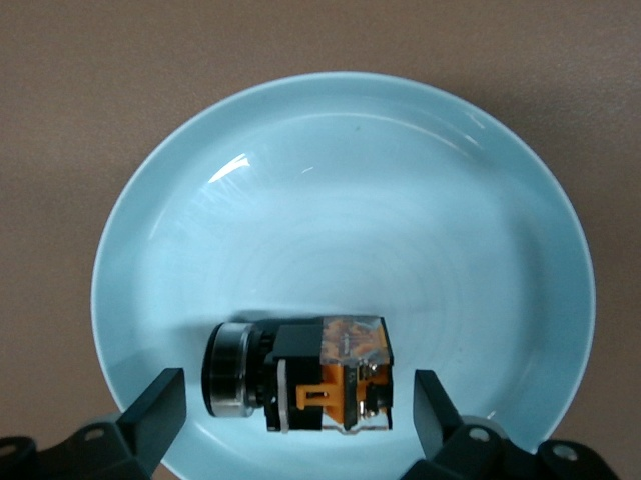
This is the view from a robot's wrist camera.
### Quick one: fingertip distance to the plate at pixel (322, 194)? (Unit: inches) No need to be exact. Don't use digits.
Three inches

